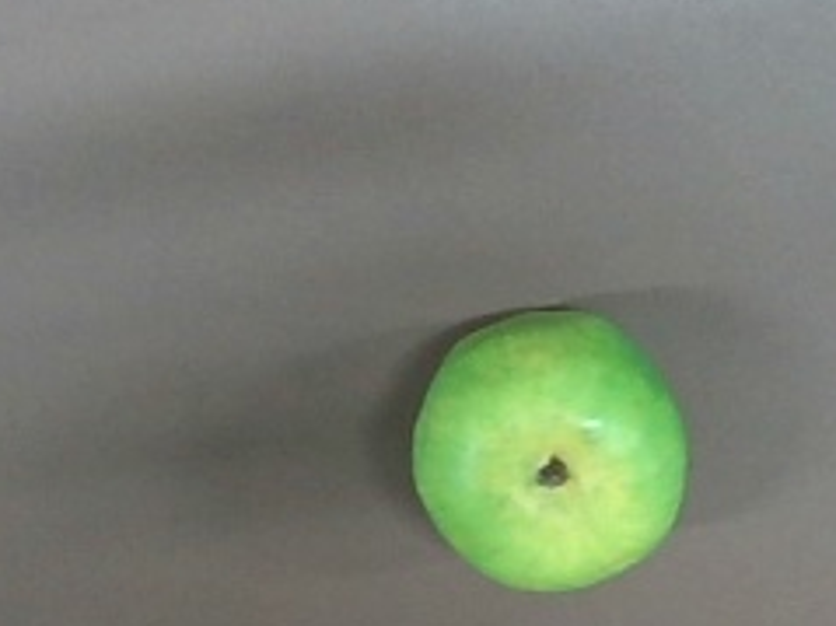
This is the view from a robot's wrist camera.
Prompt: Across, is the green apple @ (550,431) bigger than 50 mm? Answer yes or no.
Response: yes

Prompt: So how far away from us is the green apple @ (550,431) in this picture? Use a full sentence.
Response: Along the camera's viewing axis, the green apple @ (550,431) is 36.4 cm out.

